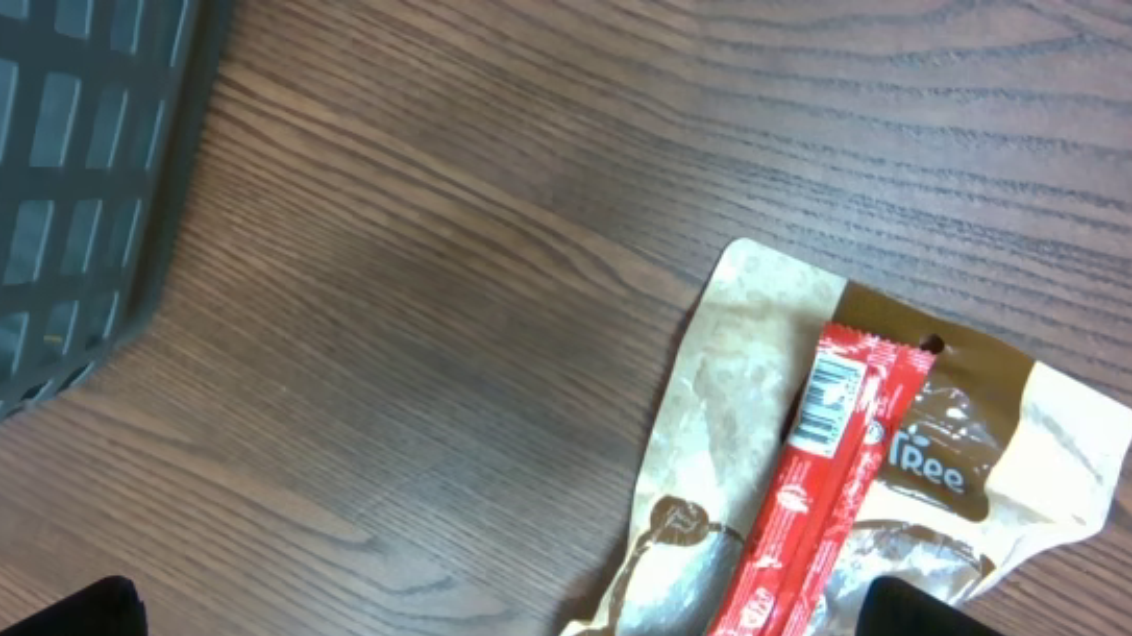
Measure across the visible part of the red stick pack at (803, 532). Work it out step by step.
True span: about 2.9 cm
Endpoints: (759, 514), (841, 549)
Span in the image = sqrt((841 - 759)^2 + (549 - 514)^2) = 89 px
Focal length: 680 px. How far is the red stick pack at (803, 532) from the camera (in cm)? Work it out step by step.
Depth = focal length * true span / span in the image = 680 * 2.9 / 89 = 22.2 cm
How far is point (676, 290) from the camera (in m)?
0.258
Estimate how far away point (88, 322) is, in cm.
24.4
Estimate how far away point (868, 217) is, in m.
0.240
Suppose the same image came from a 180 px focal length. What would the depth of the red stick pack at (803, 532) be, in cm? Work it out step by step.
Depth = focal length * true span / span in the image = 180 * 2.9 / 89 = 5.9 cm
